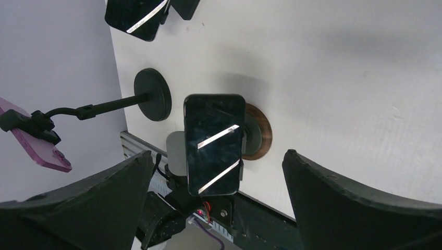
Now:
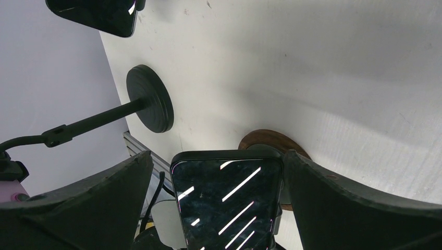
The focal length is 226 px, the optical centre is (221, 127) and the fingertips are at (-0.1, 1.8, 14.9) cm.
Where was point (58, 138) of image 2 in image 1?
[86, 114]
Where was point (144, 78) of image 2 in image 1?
[151, 77]
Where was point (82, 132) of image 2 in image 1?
[102, 112]
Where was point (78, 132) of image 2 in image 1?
[100, 111]
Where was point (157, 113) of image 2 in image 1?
[158, 104]
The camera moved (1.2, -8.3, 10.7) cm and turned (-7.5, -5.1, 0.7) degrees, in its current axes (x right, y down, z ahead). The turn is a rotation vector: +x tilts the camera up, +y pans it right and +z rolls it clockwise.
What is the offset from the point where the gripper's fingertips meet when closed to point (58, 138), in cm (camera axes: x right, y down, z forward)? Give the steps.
Match in image 1: (86, 114)
Lens distortion: small
With the camera's turn undone = (86, 114) rotated by (7.5, 5.1, -0.7) degrees = (110, 87)
Parallax in x = 110 − 58 = 52 px
Pixels from centre = 110 − 221 = -111 px
Depth = (focal length × move right − pixels from centre × move ahead) ÷ parallax = (226 × 1.2 − (-111) × 10.7) ÷ 52 = (271.2 − (-1187.7)) ÷ 52 = 1458.9 ÷ 52 = 28.1 cm
Right of the camera ≈ -20.5 cm
Down from the camera ≈ 1.5 cm
From the fingertips = (right, down, depth) − fingertips = (-20.5, 1.5, 28.1) − (-0.1, 1.8, 14.9) = (-20.4, -0.3, 13.2) cm
If I closed now, would that point be between the fingertips? no
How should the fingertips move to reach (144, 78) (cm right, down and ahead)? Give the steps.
Match in image 1: (151, 77)
Lens distortion: small
With the camera's turn undone = (151, 77) rotated by (7.5, 5.1, -0.7) degrees = (170, 47)
Parallax in y = 47 − 78 = -31 px
Pixels from centre = 47 − 127 = -80 px
Depth = (focal length × move down − pixels from centre × move ahead) ÷ parallax = (226 × (-8.3) − (-80) × 10.7) ÷ (-31) = (-1875.8 − (-856)) ÷ (-31) = -1019.8 ÷ (-31) = 32.9 cm
Right of the camera = (x − centre x) × depth ÷ focal length = (144 − 221) × 32.9 ÷ 226 = -11.2 cm
Down from the camera = (y − centre y) × depth ÷ focal length = (78 − 127) × 32.9 ÷ 226 = -7.1 cm
From the fingertips = (right, down, depth) − fingertips = (-11.2, -7.1, 32.9) − (-0.1, 1.8, 14.9) = (-11.1, -8.9, 18.0) cm
If I closed now, would that point be between the fingertips? no
